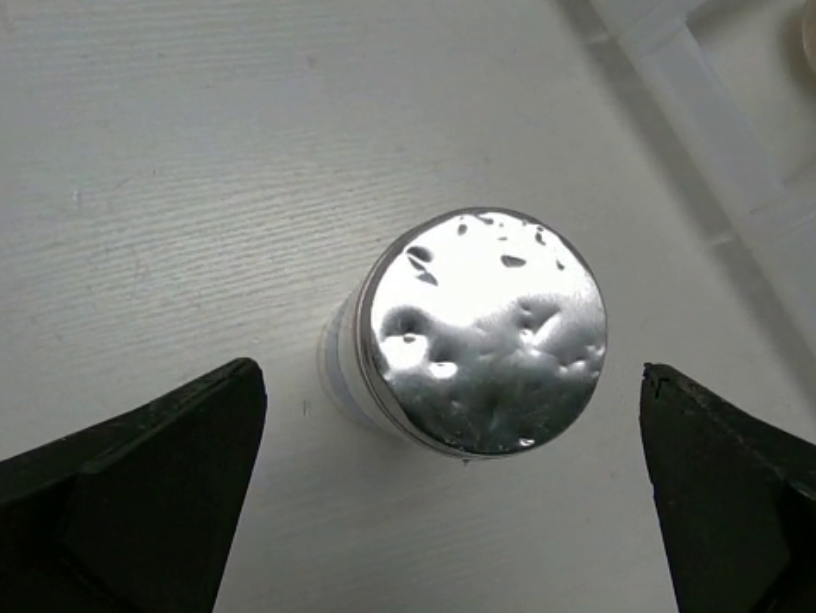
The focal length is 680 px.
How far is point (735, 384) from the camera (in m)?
0.343
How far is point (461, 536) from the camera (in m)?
0.292
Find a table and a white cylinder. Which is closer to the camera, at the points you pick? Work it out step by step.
Table: at (142, 139), depth ≈ 27.5 cm
White cylinder: at (485, 330), depth ≈ 15.1 cm
Depths: 15.1 < 27.5
Closer: white cylinder
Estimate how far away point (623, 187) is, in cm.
33.8
